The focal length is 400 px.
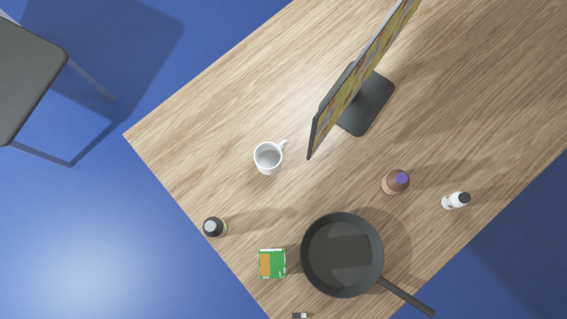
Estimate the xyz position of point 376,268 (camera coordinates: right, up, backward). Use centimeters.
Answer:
(26.4, -30.9, -114.0)

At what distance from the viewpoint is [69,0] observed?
6.949 feet

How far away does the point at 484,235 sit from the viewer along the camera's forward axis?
1807mm

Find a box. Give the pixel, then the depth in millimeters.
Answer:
(272, 263), 1045 millimeters

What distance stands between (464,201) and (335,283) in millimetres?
423

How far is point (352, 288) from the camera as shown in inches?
44.85

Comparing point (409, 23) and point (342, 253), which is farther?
point (409, 23)

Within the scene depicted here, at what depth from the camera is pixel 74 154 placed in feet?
6.333

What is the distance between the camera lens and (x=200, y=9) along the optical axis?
209.1 centimetres

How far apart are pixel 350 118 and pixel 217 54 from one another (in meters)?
1.031

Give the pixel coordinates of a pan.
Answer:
(347,258)

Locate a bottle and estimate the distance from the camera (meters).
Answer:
(395, 182), 1.109 meters

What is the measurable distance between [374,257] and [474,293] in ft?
2.888

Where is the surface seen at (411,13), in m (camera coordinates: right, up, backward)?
(0.361, 0.411, -1.129)

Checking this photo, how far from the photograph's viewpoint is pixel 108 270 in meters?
1.807

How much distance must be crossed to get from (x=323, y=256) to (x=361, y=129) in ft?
1.333

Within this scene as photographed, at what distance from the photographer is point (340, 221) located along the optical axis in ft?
3.911

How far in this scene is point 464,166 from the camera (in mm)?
1227

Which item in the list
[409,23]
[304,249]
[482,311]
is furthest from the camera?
[482,311]

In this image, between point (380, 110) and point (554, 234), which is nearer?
point (380, 110)
